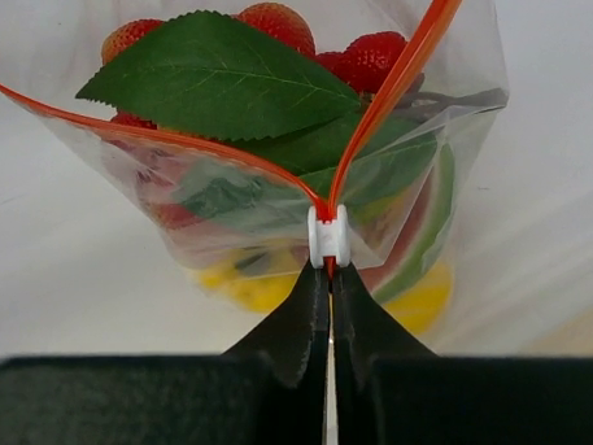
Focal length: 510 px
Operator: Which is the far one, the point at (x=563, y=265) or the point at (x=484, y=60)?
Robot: the point at (x=484, y=60)
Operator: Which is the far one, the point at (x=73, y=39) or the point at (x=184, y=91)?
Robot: the point at (x=73, y=39)
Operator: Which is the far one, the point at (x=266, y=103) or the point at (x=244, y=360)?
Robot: the point at (x=266, y=103)
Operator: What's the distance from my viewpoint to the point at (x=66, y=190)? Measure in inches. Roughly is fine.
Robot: 16 inches
